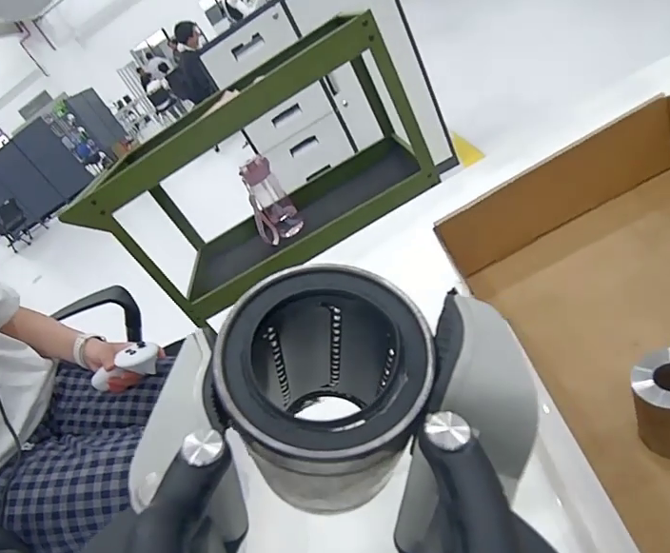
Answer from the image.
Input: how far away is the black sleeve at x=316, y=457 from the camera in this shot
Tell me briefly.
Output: The distance from the camera to the black sleeve at x=316, y=457 is 9.3 centimetres.
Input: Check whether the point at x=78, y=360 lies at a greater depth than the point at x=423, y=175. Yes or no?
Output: No
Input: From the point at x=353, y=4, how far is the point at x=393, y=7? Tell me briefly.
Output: The distance of the point at x=353, y=4 from the point at x=393, y=7 is about 15.8 centimetres.
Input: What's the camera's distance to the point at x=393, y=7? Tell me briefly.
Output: The z-distance from the camera to the point at x=393, y=7 is 185.3 centimetres.
